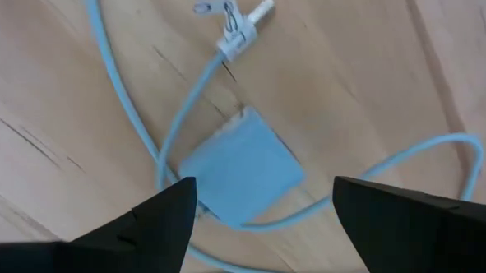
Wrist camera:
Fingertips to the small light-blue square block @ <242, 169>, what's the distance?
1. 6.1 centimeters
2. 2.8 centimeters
2
